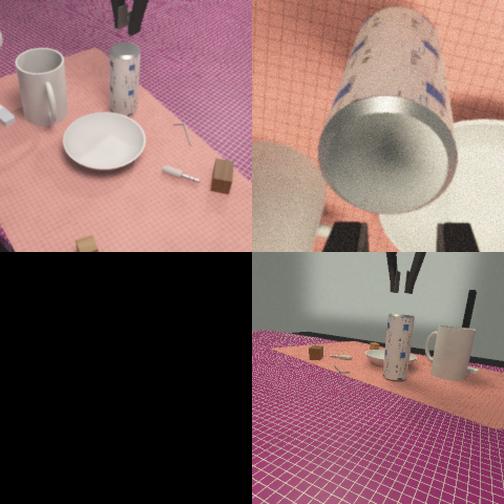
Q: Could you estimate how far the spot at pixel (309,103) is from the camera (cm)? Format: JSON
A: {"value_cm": 30.1}
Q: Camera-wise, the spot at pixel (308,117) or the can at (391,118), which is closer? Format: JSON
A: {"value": "can at (391,118)"}
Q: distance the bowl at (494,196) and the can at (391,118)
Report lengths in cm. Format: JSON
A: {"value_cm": 19.9}
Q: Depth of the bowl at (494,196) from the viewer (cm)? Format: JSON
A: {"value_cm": 32.2}
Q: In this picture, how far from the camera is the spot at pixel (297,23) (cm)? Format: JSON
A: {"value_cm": 27.6}
